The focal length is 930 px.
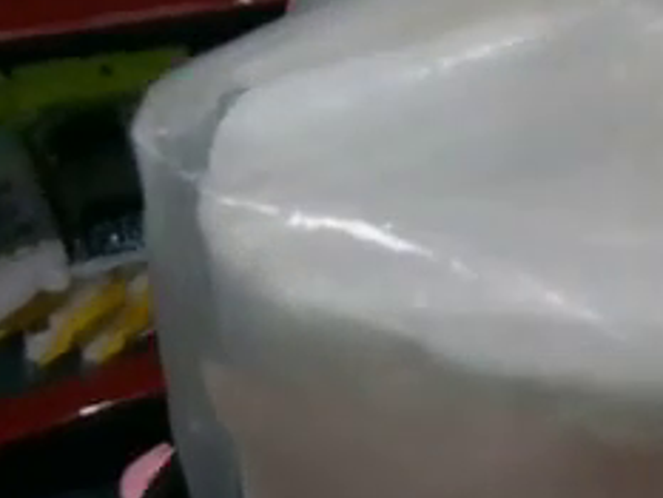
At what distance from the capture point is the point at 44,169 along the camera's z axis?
2.755 ft

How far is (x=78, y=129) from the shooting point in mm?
857

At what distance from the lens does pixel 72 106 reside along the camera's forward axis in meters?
0.87

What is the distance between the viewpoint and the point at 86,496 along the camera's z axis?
1.19m

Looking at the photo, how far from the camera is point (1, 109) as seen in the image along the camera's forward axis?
86.2cm

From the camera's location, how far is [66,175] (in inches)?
32.87
